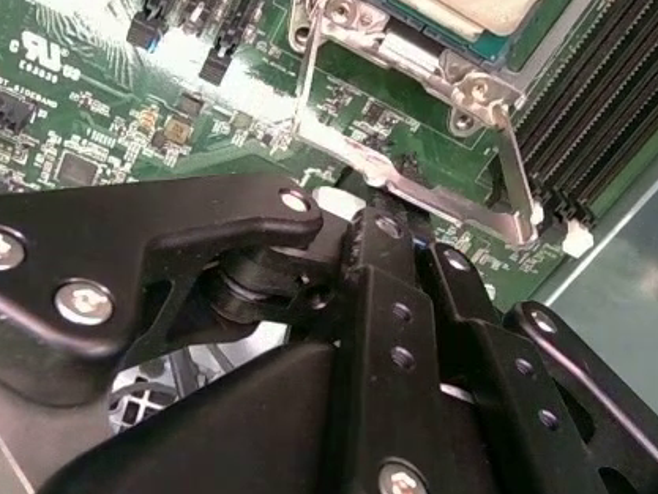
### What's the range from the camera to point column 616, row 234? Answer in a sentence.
The z-distance from the camera to point column 616, row 234 is 8.2 inches.

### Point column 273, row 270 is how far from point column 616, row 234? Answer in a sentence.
The estimated distance from point column 273, row 270 to point column 616, row 234 is 5.7 inches.

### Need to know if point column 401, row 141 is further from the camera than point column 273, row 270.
Yes.

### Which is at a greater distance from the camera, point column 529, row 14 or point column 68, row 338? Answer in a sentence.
From the camera's viewpoint, the farther of point column 529, row 14 and point column 68, row 338 is point column 529, row 14.

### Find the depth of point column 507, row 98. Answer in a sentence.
The distance from the camera to point column 507, row 98 is 7.3 inches.

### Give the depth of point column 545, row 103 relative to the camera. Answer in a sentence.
The range from the camera to point column 545, row 103 is 7.4 inches.

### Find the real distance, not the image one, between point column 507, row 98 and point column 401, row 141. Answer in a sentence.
A straight line from point column 507, row 98 to point column 401, row 141 would be 1.4 inches long.

